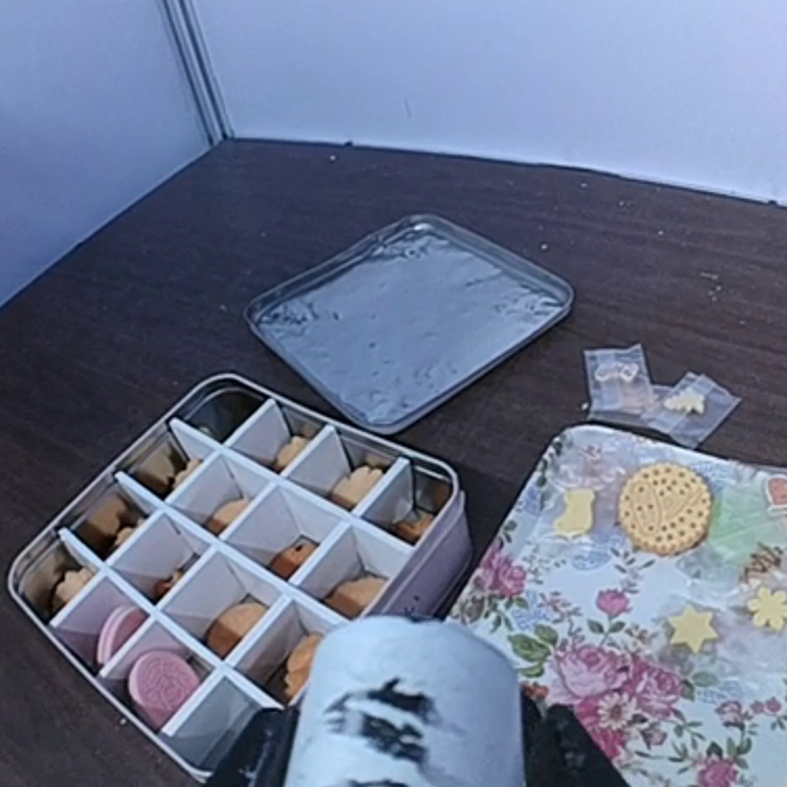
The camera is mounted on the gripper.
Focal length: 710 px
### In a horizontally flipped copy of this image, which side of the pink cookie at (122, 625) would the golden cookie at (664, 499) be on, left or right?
left

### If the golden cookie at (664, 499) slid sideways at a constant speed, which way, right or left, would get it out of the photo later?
left

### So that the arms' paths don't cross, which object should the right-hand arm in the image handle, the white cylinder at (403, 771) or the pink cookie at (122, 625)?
the white cylinder

